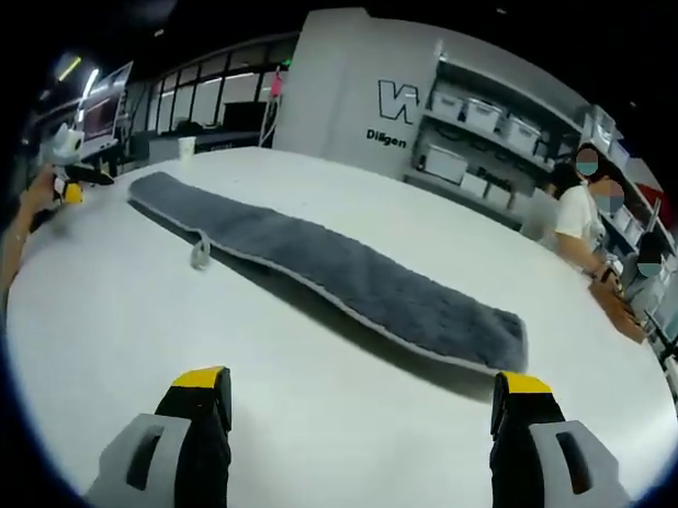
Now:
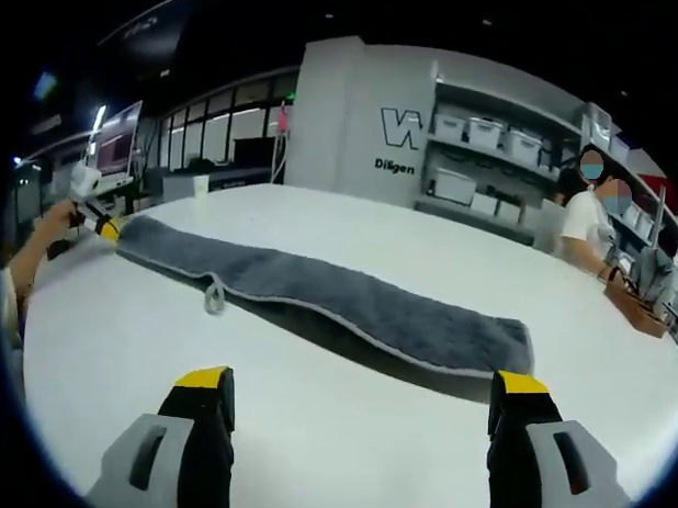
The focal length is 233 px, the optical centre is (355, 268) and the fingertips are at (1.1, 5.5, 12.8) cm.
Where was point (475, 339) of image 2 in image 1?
[470, 328]
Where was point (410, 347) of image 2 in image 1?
[398, 326]
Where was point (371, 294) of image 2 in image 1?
[364, 265]
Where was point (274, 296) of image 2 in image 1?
[259, 257]
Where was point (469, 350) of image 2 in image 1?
[461, 338]
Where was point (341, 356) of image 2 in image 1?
[330, 330]
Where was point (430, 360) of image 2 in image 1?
[418, 342]
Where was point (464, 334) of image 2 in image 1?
[459, 320]
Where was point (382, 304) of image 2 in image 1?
[373, 277]
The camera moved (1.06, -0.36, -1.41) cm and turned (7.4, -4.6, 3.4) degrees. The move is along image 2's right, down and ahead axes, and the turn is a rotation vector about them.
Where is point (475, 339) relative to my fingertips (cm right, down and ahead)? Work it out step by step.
In image 1: (470, 328)
Lens distortion: too large to triangulate
Depth ≈ 20.2 cm
Right of the camera ≈ 11.9 cm
Down from the camera ≈ 7.1 cm
From the fingertips = (right, down, depth) - fingertips = (11.9, 7.1, 20.2) - (1.1, 5.5, 12.8) = (10.8, 1.6, 7.4) cm
Would the fingertips close on that exact spot? no
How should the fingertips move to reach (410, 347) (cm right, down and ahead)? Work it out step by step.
In image 1: (398, 326)
Lens distortion: too large to triangulate
Depth ≈ 19.4 cm
Right of the camera ≈ 4.9 cm
Down from the camera ≈ 7.0 cm
From the fingertips = (right, down, depth) - fingertips = (4.9, 7.0, 19.4) - (1.1, 5.5, 12.8) = (3.8, 1.5, 6.6) cm
Would the fingertips close on that exact spot? no
